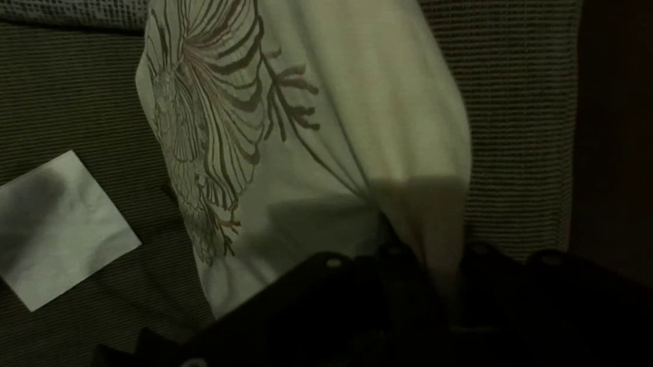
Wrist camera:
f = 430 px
* **direct distance pixel (177,77)–the white sheet @ (51,231):** 18.1 inches.
* **depth reading for pixel (518,249):** 15.8 inches.
* **dist pixel (288,148) to pixel (78,182):** 21.0 inches.
* **pixel (177,77) camera distance:** 11.5 inches.
* **the white sheet @ (51,231) depth value:** 24.5 inches.
* **camera range to pixel (288,148):** 8.3 inches.
* **pixel (131,128) depth value:** 25.3 inches.
